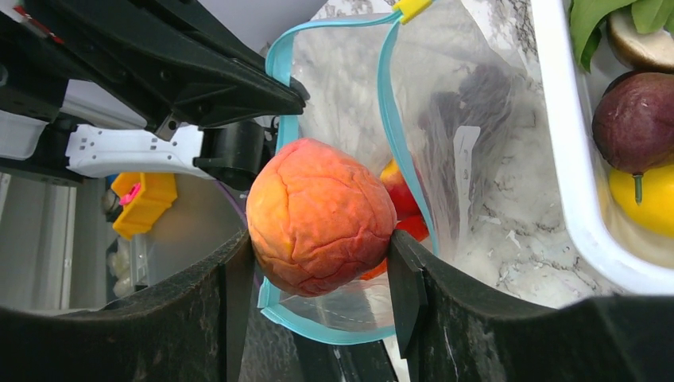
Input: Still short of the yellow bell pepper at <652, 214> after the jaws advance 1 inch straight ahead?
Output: Yes
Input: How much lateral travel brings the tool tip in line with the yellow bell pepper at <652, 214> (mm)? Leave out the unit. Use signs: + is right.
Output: 219
